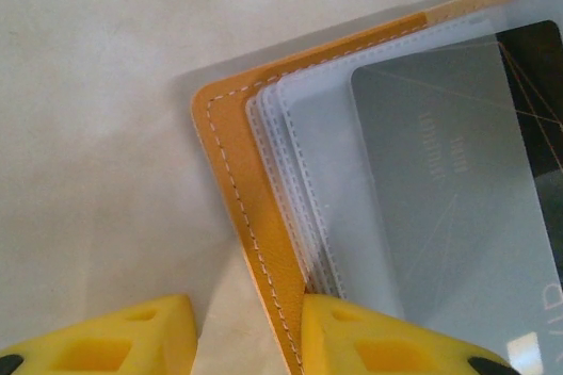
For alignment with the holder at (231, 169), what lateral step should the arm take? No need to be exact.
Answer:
left by 3 millimetres
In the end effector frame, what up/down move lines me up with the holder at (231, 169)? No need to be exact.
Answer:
up by 31 millimetres
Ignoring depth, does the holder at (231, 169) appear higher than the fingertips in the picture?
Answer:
yes
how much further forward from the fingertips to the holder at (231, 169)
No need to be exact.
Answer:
11 millimetres
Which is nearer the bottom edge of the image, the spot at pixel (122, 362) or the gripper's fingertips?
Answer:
the spot at pixel (122, 362)
